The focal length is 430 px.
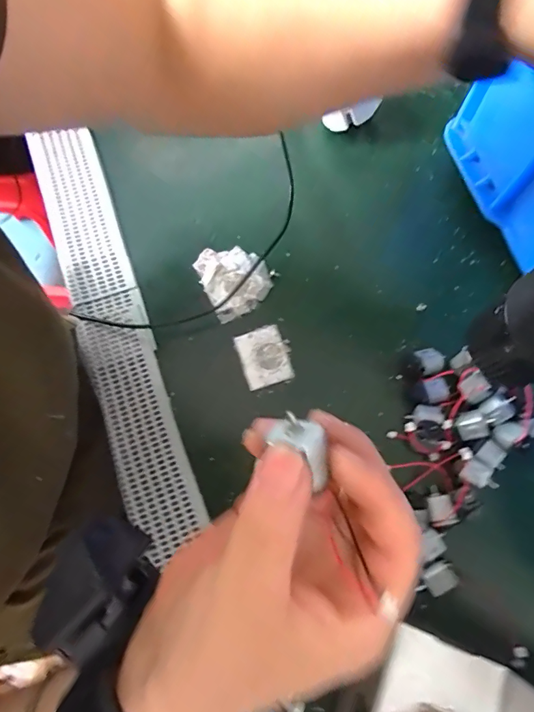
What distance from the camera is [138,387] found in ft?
1.109

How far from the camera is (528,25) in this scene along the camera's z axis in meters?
0.177

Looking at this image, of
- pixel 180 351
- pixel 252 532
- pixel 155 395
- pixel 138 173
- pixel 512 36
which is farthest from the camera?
pixel 138 173

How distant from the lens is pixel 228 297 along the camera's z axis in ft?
1.176

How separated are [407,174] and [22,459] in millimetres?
378

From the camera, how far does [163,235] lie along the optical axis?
57.9cm

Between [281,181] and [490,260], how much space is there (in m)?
0.258

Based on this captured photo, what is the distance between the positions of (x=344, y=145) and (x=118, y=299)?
247 mm

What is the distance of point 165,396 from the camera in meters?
0.337

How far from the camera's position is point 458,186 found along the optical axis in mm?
383

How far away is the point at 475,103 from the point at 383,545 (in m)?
0.352

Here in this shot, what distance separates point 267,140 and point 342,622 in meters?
0.482

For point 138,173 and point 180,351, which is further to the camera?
point 138,173

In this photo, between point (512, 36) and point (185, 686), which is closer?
point (185, 686)

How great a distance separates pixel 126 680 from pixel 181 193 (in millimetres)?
521

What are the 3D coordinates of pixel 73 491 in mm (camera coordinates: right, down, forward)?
(-157, 110, 351)

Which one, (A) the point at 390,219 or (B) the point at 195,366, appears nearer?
(A) the point at 390,219

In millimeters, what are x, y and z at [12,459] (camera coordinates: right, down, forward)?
(-129, 53, 220)

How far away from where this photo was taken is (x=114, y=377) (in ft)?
1.113

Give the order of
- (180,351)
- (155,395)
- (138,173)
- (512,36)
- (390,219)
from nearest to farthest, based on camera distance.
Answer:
1. (512,36)
2. (155,395)
3. (390,219)
4. (180,351)
5. (138,173)

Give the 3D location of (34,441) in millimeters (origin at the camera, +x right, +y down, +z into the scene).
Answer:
(-126, 46, 234)

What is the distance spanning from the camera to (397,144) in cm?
40.6

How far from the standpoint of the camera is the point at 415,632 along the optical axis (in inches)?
8.62
